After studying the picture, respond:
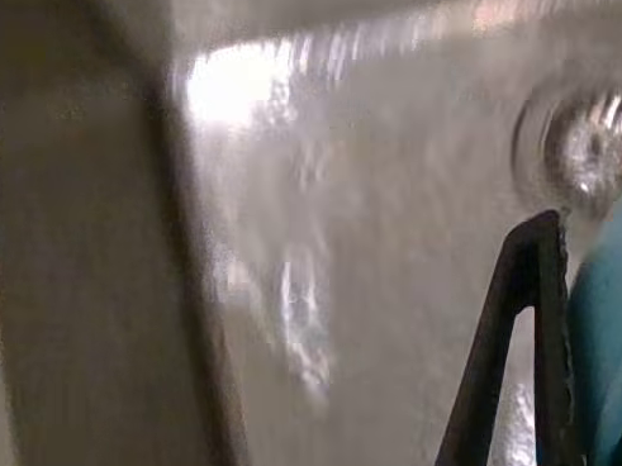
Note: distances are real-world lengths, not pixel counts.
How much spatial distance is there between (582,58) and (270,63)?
17.3 centimetres

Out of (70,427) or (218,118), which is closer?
(70,427)

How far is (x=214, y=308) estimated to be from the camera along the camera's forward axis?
438 millimetres

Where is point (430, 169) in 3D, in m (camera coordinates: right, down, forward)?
(0.065, -0.035, 0.448)

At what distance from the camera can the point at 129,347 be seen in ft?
1.068

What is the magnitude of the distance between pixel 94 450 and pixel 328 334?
0.175 m

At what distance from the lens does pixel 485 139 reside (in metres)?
0.449

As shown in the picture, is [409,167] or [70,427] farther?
[409,167]

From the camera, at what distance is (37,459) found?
0.235 m

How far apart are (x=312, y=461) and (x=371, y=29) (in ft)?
0.775

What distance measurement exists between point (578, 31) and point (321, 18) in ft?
0.474

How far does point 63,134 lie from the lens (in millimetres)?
321

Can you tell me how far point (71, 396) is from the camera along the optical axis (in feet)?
0.875

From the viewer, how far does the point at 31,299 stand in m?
0.259

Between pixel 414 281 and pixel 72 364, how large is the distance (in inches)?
7.93

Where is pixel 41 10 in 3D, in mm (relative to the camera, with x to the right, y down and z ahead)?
(-95, -81, 335)

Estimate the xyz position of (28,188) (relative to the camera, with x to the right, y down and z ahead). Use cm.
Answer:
(-8.4, -1.3, 27.9)

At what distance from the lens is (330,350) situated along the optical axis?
425 millimetres

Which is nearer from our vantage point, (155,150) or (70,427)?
(70,427)

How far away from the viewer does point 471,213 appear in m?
0.437

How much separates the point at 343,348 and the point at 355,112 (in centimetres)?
13.1
